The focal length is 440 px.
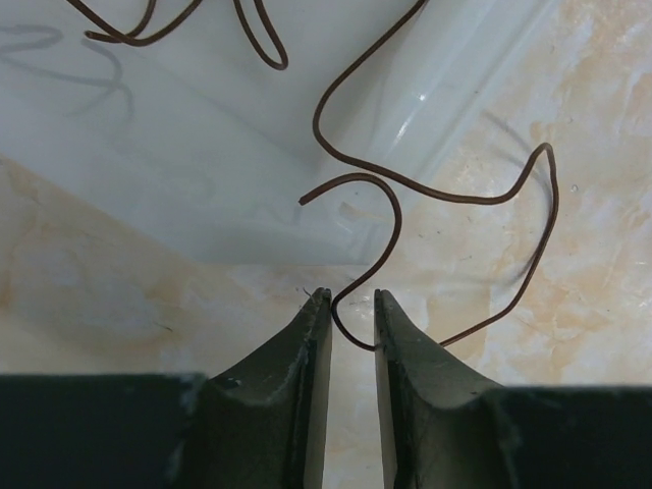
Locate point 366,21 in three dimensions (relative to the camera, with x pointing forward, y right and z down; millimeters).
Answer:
(129, 12, -66)

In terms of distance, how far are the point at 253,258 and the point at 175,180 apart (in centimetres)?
3.7

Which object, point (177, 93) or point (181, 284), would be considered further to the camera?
point (181, 284)

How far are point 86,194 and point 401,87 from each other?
0.111 meters

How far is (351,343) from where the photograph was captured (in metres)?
0.174

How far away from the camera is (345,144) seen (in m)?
0.143

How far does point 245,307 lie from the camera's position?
169 millimetres

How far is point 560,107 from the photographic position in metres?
0.140

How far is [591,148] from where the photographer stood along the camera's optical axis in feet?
0.474

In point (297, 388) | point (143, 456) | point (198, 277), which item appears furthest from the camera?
point (198, 277)

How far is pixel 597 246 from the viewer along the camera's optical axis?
157mm

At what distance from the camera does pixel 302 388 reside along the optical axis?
0.076 meters

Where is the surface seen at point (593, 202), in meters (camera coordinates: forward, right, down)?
(0.151, 0.096, -0.015)

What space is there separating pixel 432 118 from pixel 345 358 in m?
0.097

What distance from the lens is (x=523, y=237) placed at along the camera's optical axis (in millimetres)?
157

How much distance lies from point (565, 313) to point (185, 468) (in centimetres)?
17.1

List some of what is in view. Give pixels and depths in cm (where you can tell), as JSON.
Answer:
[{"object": "white bin", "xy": [168, 153], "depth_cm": 14.7}, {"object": "brown cable", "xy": [423, 188]}]

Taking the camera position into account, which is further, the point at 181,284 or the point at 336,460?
the point at 336,460
